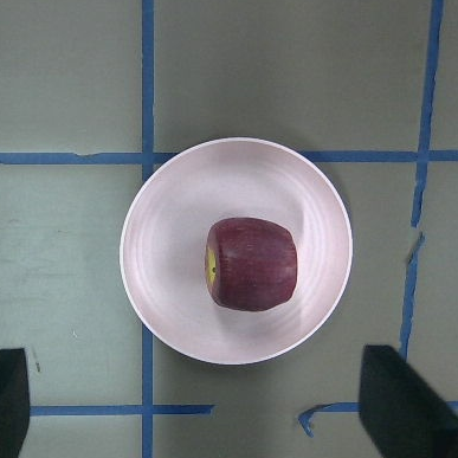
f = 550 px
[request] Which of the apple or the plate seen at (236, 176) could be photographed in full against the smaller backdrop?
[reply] the apple
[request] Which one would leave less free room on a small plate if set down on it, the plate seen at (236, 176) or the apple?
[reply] the plate
